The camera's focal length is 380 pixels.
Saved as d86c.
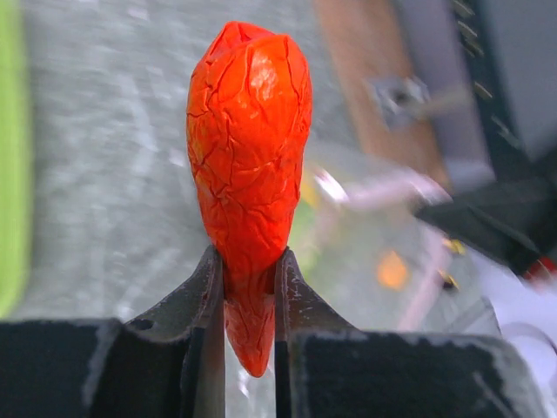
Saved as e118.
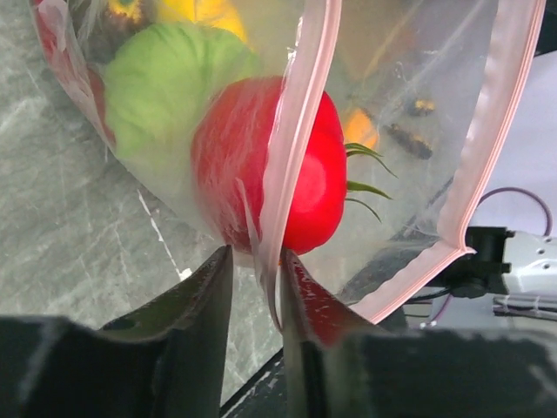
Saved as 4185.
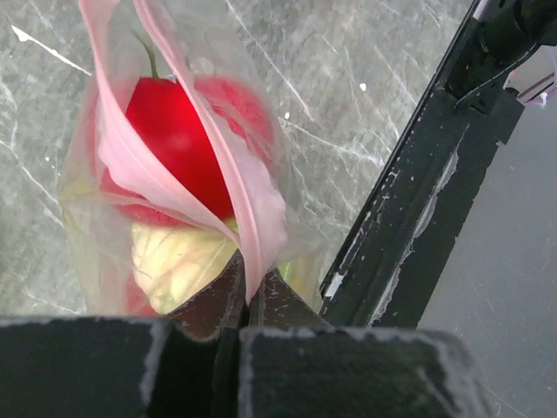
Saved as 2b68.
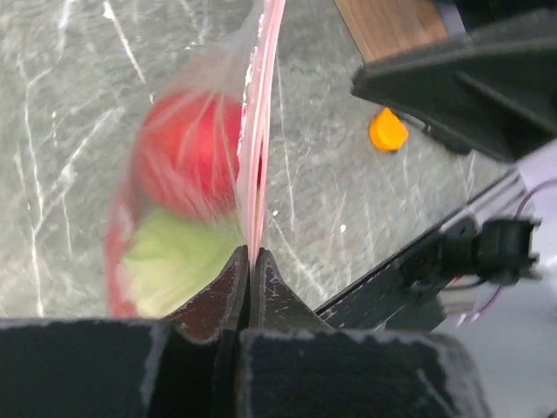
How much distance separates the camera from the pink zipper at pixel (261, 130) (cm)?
13.6 centimeters

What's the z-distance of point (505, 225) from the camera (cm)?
49.8 centimeters

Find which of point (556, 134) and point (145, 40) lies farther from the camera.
point (145, 40)

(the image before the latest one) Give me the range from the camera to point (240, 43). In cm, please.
43.6 centimeters

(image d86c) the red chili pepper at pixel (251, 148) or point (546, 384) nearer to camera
the red chili pepper at pixel (251, 148)

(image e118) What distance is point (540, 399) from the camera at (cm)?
3.0 centimeters

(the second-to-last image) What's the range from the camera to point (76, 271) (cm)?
37.8 centimeters

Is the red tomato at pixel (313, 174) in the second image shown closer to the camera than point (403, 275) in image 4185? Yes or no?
yes

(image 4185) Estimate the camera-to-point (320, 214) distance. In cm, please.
44.0 centimeters

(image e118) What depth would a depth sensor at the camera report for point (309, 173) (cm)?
15.0 centimeters

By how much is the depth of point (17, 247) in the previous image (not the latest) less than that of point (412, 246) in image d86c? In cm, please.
34.5 centimeters

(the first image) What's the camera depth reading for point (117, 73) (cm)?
44.8 centimeters

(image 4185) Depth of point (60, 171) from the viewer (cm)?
38.7 centimeters

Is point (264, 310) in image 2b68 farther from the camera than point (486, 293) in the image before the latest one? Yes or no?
no

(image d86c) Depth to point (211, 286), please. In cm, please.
10.0 centimeters

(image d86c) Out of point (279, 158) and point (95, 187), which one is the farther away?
point (95, 187)

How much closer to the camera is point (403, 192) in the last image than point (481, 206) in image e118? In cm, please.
18.1 centimeters

